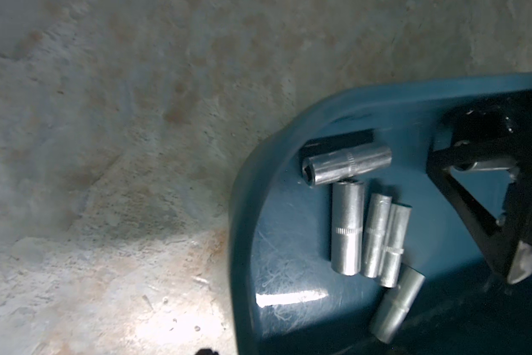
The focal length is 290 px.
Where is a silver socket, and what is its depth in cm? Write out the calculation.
Location: (347, 190)
Edge pixels: (346, 275), (348, 180)
Size in the image = sqrt((348 - 346)**2 + (275 - 180)**2) = 95 px
Physical size ~ 5.1 cm
Distance from the camera = focal length * physical size / size in the image = 290 * 5.1 / 95 = 15.6 cm
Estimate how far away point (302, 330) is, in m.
0.170
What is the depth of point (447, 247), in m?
0.211
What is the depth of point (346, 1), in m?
0.145
